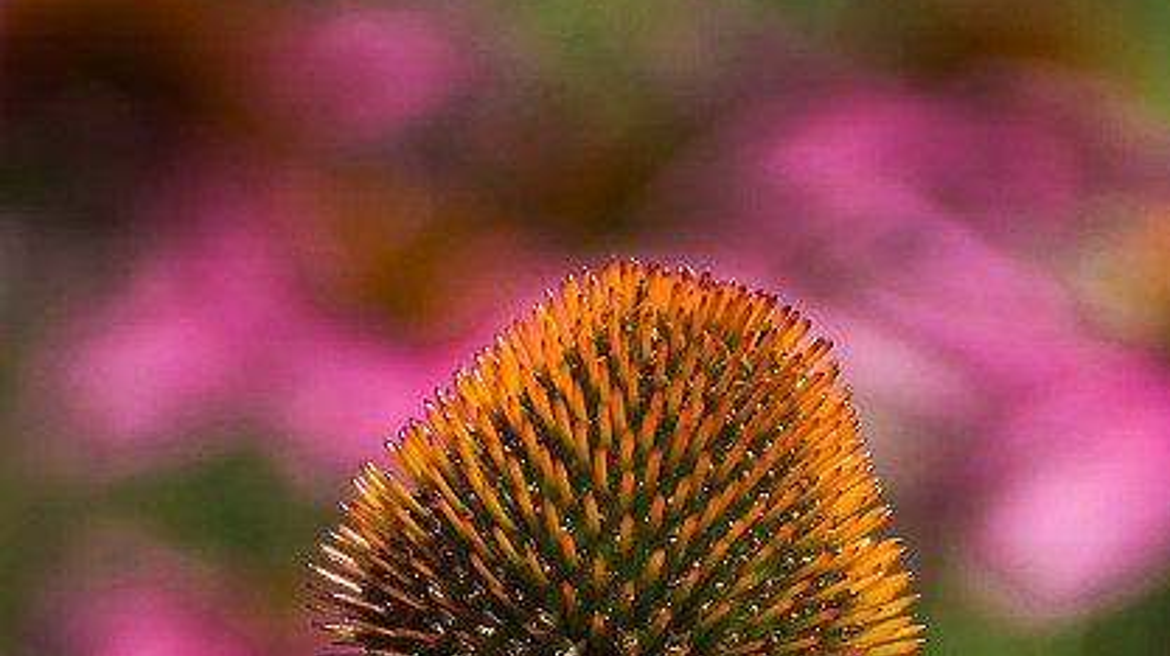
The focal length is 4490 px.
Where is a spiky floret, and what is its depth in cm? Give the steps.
Position in the image: (635, 550)
Opposite edges: (354, 489), (910, 601)
Size in pixels = sqrt((910 - 354)^2 + (601 - 489)^2) = 567 px
Physical size ≈ 3.5 cm
Distance from the camera = focal length * physical size / size in pixels = 4490 * 3.5 / 567 = 27.7 cm
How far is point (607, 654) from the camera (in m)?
0.27
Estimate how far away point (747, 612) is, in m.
0.28
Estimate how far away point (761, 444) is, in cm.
28.3
